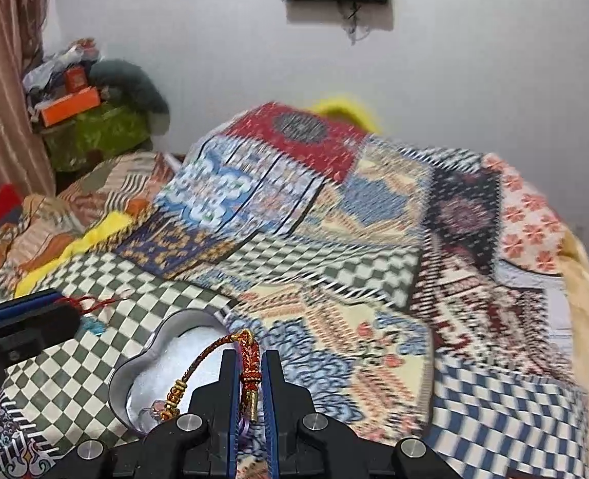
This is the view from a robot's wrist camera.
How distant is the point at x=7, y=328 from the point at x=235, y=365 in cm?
Straight line: 9 centimeters.
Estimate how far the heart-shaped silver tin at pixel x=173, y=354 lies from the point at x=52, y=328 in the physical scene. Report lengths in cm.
About 12 centimeters.
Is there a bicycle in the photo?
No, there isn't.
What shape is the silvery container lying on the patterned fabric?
Heart-shaped
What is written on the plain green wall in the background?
The wall is pale grey, with no visible writing.
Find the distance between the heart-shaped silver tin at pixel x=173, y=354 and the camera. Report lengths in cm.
About 21 centimeters from the camera.
